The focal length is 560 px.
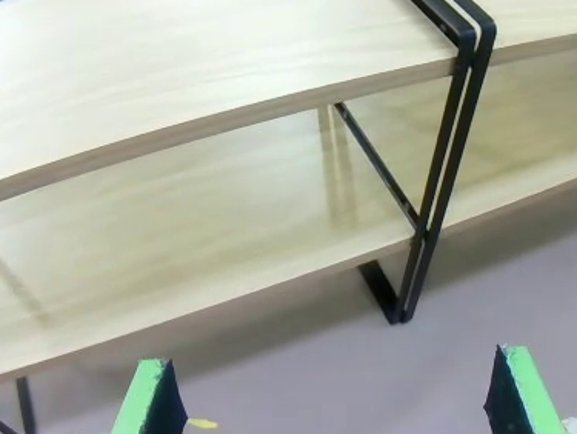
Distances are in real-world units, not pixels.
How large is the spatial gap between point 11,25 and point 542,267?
23.28 inches

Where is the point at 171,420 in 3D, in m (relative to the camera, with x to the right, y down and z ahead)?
(-0.029, 0.049, 0.127)

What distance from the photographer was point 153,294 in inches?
16.69

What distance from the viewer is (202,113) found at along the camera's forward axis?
279 mm

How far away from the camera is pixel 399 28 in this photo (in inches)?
12.73

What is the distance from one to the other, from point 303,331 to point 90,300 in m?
0.236

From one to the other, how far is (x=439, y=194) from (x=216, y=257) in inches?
7.11

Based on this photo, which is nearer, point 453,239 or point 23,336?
point 23,336

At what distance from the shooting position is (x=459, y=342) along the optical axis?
55.8 centimetres

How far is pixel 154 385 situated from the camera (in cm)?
12.2

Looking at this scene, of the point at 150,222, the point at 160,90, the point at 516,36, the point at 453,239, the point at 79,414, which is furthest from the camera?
the point at 453,239

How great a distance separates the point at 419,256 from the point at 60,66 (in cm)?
31.9

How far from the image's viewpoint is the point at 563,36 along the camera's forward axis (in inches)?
12.54

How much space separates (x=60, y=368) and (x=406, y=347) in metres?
0.367

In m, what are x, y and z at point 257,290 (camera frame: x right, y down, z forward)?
(-0.024, 0.056, 0.425)

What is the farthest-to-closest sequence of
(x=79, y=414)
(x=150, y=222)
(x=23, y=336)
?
(x=79, y=414) > (x=150, y=222) > (x=23, y=336)

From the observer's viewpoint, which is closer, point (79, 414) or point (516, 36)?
point (516, 36)

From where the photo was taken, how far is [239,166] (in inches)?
19.68

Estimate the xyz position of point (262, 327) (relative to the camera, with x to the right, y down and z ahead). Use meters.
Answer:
(-0.028, 0.115, 0.577)

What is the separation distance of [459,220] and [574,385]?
0.246 meters

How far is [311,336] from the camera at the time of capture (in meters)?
0.569

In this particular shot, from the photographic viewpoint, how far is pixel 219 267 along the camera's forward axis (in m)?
0.438

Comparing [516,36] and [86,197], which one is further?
[86,197]
